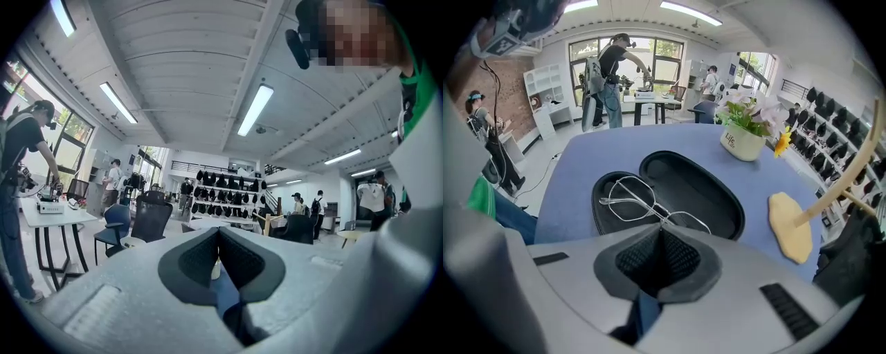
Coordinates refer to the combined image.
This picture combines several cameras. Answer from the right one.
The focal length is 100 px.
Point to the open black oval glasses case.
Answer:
(700, 185)

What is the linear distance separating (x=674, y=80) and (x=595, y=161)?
14.783 feet

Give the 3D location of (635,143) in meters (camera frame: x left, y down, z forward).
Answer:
(0.073, -0.081, 0.262)

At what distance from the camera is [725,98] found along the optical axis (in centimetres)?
20.3

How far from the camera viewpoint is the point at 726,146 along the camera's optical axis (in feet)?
0.92

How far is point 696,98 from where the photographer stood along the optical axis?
3.07 meters

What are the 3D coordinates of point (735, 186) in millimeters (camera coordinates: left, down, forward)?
(-146, 25, 183)

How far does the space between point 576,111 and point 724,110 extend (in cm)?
448.4

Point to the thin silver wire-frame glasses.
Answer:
(631, 198)

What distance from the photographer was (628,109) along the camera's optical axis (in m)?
3.14

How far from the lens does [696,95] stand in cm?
297.7

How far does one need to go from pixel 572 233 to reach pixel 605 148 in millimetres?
201

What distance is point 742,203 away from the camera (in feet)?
0.52

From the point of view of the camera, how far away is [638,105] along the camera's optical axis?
1.27 m

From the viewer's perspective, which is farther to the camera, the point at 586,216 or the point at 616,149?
the point at 616,149

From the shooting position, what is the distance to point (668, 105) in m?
2.80

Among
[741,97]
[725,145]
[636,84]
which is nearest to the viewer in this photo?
[741,97]

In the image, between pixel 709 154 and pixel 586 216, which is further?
pixel 709 154

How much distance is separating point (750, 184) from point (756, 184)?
1.9 cm
